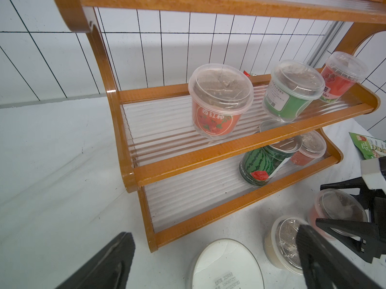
In three-dimensional space, how far apart are the point at (x=292, y=138) and the jar located at (x=224, y=264)? Use a full sentence.

The estimated distance from the jar located at (x=224, y=264) to the point at (x=292, y=138) is 206 millimeters.

Do you think the jar located at (x=224, y=264) or the point at (x=185, y=252) is closer to the camera? Use a full sentence.

The nearer to the camera, of the jar located at (x=224, y=264) and the point at (x=185, y=252), is the jar located at (x=224, y=264).

Need to know if the point at (x=292, y=138) is further from the camera than the point at (x=193, y=211). Write 1 for yes and 0 for no.

0

which one closer to camera, the point at (x=358, y=15) or the point at (x=217, y=172)? Use a full sentence.

Checking the point at (x=358, y=15) against the point at (x=217, y=172), the one with less depth is the point at (x=358, y=15).

Camera-wise, the point at (x=199, y=206) or the point at (x=202, y=87), which is closer? Use a full sentence.

Checking the point at (x=199, y=206) against the point at (x=202, y=87), the one with less depth is the point at (x=202, y=87).

Please determine how far apart the point at (x=217, y=172) and the point at (x=199, y=206) are. Use a full sentence.

The distance of the point at (x=217, y=172) from the point at (x=199, y=206) is about 81 millimeters.

